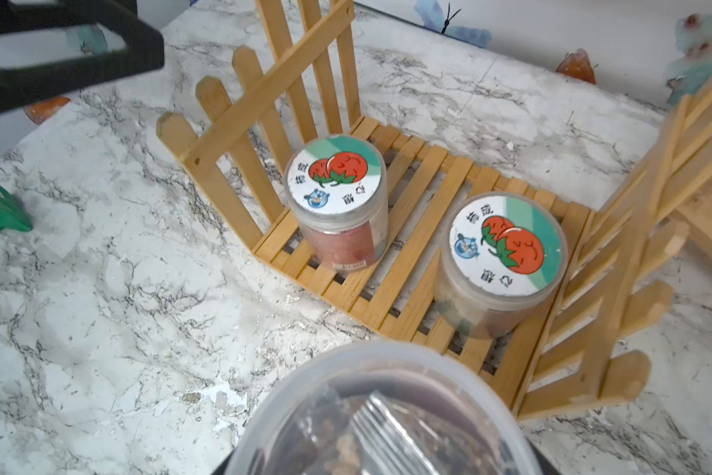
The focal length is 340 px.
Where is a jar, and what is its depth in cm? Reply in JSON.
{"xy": [504, 257], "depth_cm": 23.1}
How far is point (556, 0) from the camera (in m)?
0.418
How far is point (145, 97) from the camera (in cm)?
48.9
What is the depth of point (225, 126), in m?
0.250
